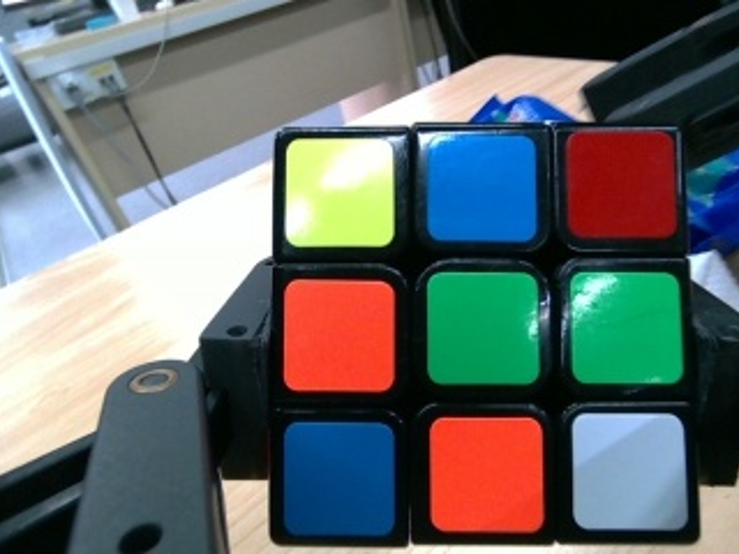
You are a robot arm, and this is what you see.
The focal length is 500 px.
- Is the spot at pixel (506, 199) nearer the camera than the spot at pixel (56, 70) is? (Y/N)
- Y
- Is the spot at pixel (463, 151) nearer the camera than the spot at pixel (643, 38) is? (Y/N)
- Y
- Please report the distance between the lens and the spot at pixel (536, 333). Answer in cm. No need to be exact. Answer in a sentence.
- The camera depth at the spot at pixel (536, 333) is 7 cm.
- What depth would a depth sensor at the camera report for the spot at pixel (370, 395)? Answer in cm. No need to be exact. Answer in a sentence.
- The depth of the spot at pixel (370, 395) is 7 cm.
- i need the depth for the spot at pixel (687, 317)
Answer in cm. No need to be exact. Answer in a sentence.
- Seen from the camera, the spot at pixel (687, 317) lies at a depth of 7 cm.
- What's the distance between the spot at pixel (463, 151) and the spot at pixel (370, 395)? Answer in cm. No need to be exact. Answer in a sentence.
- The real-world distance between the spot at pixel (463, 151) and the spot at pixel (370, 395) is approximately 4 cm.
